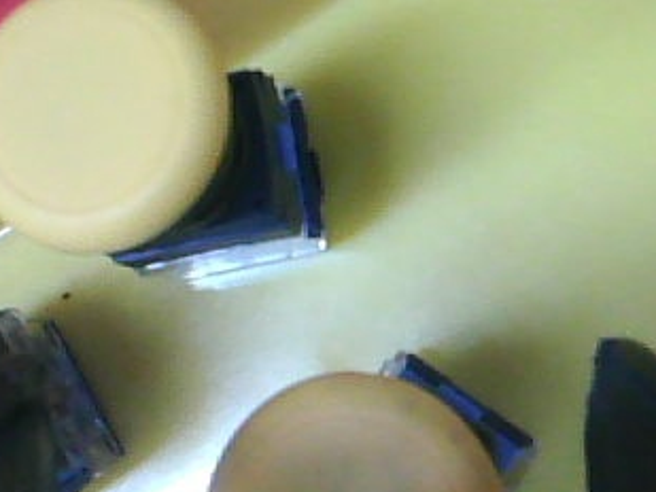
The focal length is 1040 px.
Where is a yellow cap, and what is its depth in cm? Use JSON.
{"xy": [96, 104], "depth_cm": 14.1}
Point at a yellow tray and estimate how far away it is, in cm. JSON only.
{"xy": [633, 28], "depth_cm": 20.5}
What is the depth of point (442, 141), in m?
0.208
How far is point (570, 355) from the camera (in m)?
0.195
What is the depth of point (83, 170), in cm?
14.0
